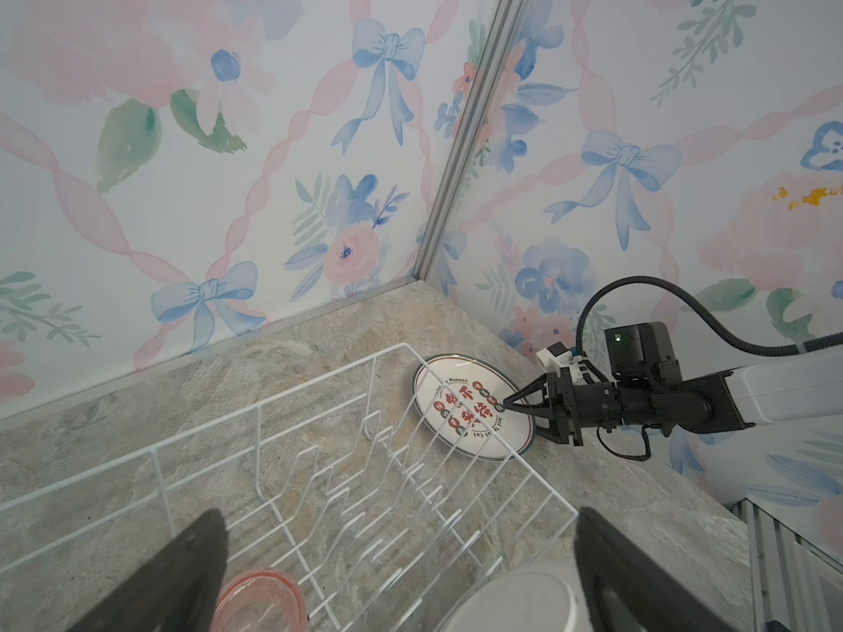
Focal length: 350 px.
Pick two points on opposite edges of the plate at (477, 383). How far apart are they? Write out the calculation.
Real span ≈ 20.7 cm
Opposite edges: (415, 373), (532, 442)
Span in the image = √((532 - 415)² + (442 - 373)²) = 136 px
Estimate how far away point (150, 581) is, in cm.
6.9
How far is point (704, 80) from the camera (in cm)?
49.5
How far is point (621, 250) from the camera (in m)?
0.615
